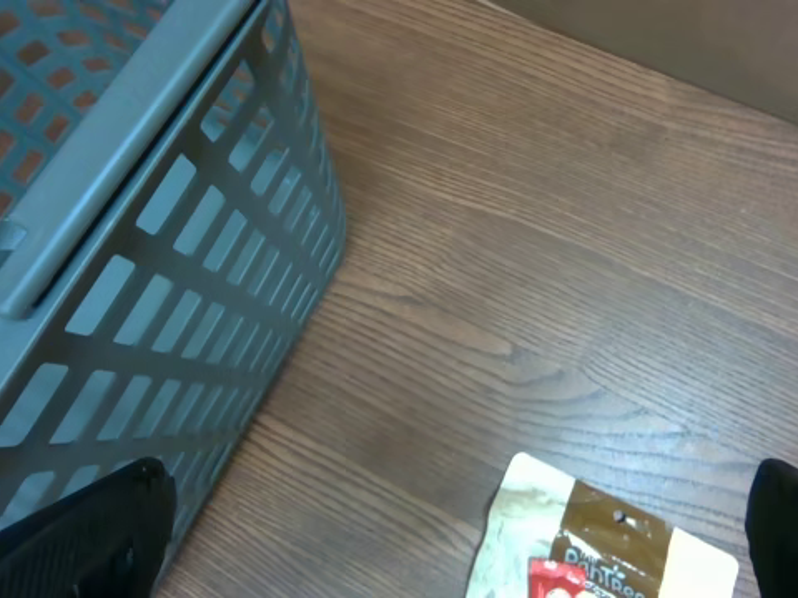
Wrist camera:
The grey basket at pixel (125, 306): left or right of the hand? Answer in a sentence.
Relative to my fingers, the grey basket at pixel (125, 306) is on my left.
What forward advance puts the fingertips level with the grey basket at pixel (125, 306) (cm)? Answer in a sentence.
Projected onto the approach axis, the distance from the fingertips to the grey basket at pixel (125, 306) comes to 7.7 centimeters.
